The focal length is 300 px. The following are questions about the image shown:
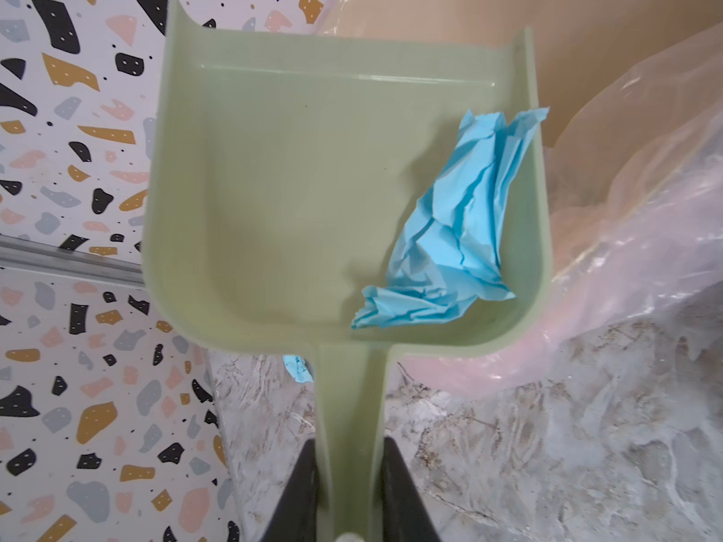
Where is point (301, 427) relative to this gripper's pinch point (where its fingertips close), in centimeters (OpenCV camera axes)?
(-8.8, 17.1, 36.4)

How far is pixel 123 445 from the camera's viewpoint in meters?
0.45

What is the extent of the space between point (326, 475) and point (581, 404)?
351 millimetres

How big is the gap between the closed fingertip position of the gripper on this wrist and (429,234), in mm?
76

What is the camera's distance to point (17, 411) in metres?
0.37

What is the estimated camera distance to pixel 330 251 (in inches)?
4.36

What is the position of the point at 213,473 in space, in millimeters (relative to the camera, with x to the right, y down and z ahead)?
(-275, 353, 537)

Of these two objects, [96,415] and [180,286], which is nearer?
[180,286]

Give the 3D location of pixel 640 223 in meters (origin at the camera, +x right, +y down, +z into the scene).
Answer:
(0.098, -0.015, 0.114)

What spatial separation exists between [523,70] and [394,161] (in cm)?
5.6

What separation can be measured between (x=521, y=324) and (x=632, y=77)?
12.6 centimetres

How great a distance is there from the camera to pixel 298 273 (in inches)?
4.26

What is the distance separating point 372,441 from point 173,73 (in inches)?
4.92

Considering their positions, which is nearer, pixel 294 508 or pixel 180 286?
pixel 294 508

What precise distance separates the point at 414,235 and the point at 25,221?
0.60m

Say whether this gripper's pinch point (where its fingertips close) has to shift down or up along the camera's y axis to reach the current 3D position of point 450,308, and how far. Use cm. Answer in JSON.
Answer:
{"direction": "up", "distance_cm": 4.3}

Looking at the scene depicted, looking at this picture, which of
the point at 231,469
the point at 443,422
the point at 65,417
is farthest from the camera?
the point at 231,469

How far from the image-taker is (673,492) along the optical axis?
11.00 inches

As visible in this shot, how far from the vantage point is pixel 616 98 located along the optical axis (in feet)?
0.47

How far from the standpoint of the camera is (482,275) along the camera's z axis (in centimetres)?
10.9

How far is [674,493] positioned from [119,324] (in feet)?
2.54

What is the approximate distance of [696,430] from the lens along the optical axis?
282 mm

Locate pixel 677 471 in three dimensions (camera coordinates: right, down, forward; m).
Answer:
(0.286, 0.169, 0.281)

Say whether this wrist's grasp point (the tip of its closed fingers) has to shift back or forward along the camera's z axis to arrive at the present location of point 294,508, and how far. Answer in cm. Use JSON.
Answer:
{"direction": "back", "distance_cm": 3.2}

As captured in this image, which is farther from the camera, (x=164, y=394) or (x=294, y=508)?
(x=164, y=394)

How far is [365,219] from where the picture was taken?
114 millimetres

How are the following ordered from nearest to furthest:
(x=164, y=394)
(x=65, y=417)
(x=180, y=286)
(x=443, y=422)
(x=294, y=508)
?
(x=294, y=508)
(x=180, y=286)
(x=443, y=422)
(x=65, y=417)
(x=164, y=394)
